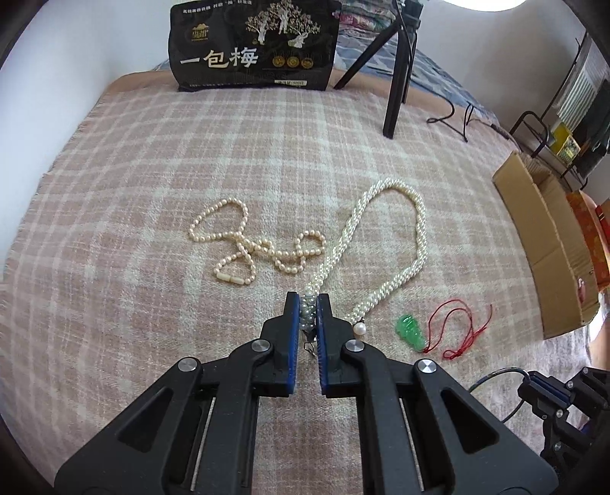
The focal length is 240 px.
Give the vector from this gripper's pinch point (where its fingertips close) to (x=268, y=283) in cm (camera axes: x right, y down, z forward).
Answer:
(-2.4, -0.6, 2.1)

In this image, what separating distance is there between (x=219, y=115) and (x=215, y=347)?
0.242 metres

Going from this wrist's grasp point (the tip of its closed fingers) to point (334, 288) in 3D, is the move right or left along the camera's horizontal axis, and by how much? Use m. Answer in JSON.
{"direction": "right", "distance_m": 0.020}

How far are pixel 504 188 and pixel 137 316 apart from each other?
1.411 feet

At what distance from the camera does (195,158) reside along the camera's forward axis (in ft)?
0.641

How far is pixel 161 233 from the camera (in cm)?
15.4

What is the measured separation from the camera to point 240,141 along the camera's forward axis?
0.215 metres

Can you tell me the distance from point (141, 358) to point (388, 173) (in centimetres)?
26.4

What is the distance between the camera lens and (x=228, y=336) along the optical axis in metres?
0.130

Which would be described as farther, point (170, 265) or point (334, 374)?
point (170, 265)

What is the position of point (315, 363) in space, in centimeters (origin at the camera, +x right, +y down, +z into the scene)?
(0.6, 7.6, 13.0)

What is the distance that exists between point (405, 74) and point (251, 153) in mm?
216

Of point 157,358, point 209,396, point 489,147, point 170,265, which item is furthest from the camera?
point 489,147

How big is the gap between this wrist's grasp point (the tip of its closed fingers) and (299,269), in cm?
3.1

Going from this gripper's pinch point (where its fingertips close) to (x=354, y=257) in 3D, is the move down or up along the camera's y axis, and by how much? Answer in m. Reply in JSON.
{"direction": "up", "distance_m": 0.022}

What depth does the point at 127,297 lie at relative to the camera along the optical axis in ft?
0.415

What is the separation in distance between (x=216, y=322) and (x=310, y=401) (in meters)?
0.075

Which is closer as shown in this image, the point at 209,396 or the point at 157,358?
the point at 209,396

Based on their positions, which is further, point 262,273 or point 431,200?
point 431,200

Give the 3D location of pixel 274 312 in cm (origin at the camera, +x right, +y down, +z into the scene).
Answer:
(-1.9, 4.5, 14.3)

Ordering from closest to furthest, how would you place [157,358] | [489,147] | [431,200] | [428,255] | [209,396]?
[209,396] → [157,358] → [428,255] → [431,200] → [489,147]

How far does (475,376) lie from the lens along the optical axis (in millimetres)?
131

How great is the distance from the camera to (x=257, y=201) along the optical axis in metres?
0.181

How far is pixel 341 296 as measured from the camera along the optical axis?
0.154 m

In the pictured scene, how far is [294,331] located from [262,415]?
7.4 cm

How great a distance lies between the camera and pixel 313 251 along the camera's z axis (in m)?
0.165

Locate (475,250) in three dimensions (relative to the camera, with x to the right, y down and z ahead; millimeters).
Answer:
(170, 10, 191)
